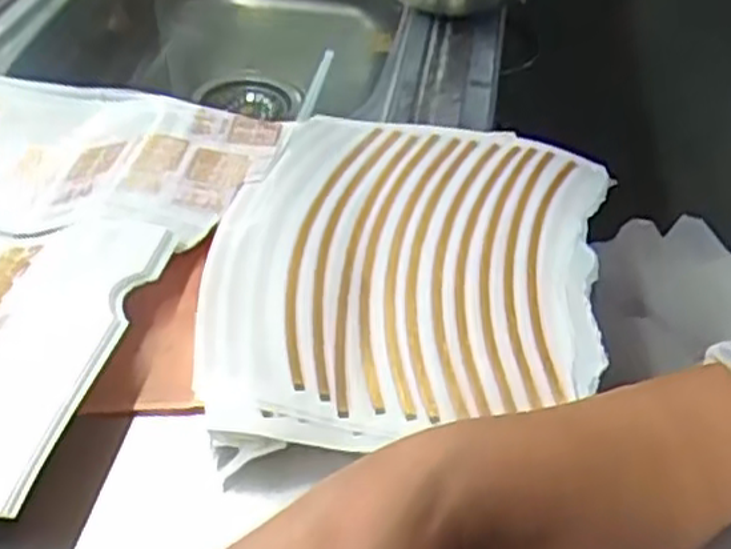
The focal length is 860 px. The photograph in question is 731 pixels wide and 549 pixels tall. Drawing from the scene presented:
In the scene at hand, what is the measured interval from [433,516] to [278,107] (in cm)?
61.4

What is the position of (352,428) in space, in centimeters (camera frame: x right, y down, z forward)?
(-0.6, 7.0, 39.4)

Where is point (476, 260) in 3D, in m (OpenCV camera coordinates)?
(0.060, -0.008, 0.464)

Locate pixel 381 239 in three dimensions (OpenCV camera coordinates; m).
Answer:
(0.009, -0.020, 0.487)

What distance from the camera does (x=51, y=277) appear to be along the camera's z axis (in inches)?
18.03

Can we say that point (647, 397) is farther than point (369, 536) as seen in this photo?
Yes

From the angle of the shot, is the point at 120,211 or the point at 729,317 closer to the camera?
the point at 120,211

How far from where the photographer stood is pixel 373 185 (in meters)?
0.516

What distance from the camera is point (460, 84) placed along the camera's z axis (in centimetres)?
62.7

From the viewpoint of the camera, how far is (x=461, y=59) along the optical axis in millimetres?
660

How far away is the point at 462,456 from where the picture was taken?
0.875 ft

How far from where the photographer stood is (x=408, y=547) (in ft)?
0.787

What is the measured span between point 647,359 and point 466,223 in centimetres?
64.4

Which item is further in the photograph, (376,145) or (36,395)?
(376,145)

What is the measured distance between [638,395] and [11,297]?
315mm

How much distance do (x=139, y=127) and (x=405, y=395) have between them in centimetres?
29.0

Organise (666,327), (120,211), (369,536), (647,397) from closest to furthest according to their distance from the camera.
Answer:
(369,536)
(647,397)
(120,211)
(666,327)

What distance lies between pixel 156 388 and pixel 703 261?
2.776 feet

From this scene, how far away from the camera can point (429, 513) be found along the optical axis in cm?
24.7

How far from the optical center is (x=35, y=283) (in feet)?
1.493

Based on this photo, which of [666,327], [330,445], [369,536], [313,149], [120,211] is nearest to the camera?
[369,536]

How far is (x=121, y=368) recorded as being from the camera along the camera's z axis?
1.382 ft

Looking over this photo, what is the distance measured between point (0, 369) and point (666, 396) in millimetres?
299
